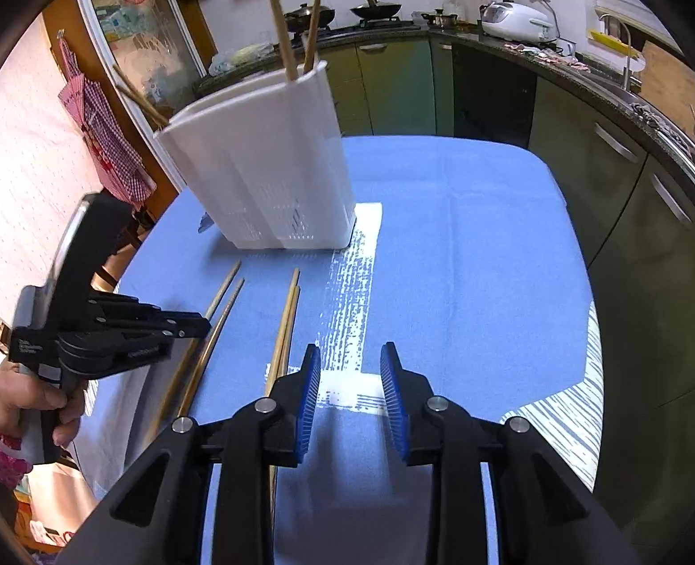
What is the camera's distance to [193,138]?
15.8 cm

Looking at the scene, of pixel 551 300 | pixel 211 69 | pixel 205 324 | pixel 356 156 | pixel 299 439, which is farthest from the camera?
pixel 211 69

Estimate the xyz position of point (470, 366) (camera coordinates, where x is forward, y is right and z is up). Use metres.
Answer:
(0.172, 0.086, -0.059)

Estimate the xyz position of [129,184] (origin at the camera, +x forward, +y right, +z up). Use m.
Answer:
(0.868, -0.958, 0.435)

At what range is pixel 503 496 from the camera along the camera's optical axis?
0.05m

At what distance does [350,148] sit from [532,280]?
295 millimetres

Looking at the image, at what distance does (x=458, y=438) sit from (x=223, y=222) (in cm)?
26.1

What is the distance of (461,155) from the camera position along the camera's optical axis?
1.012 feet

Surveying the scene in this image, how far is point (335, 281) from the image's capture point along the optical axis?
0.776 ft

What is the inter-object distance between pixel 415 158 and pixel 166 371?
37.4 cm

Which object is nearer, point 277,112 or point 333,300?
point 277,112

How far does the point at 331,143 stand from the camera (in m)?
0.18

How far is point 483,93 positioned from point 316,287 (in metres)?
1.06

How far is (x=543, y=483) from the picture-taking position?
43 mm

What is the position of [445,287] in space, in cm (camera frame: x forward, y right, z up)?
(21.1, 7.9, -0.4)

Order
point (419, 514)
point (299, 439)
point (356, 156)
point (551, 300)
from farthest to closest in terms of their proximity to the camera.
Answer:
point (356, 156) > point (551, 300) > point (419, 514) > point (299, 439)

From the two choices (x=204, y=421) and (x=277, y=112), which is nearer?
(x=277, y=112)

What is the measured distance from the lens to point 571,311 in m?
0.17

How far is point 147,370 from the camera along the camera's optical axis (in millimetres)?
221

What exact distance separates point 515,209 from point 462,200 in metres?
0.06

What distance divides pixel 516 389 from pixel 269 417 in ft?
0.55

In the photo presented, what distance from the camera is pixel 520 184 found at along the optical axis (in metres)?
0.26
